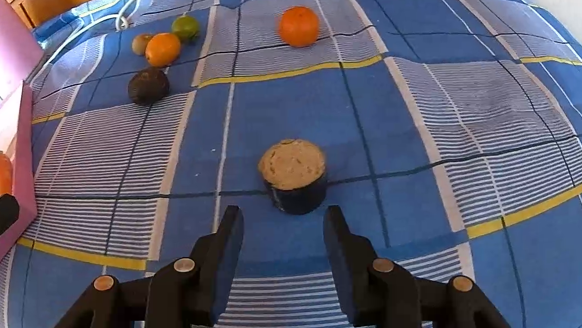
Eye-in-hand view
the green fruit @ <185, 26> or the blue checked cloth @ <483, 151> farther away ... The green fruit
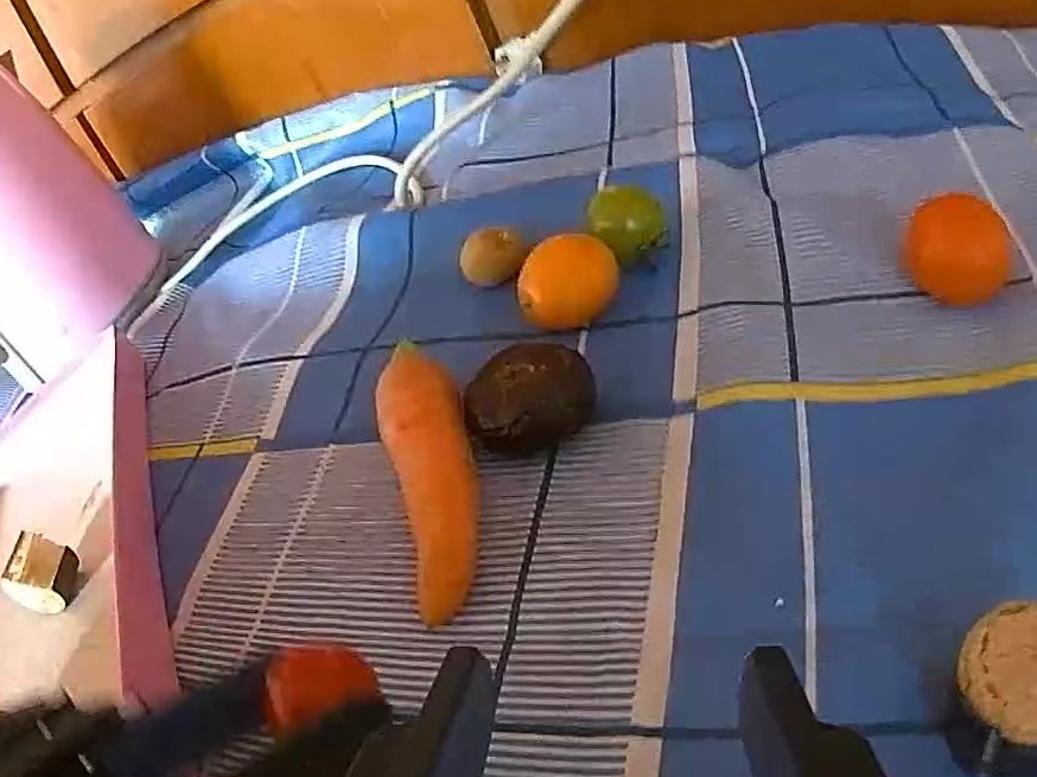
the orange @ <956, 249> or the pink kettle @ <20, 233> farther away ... The pink kettle
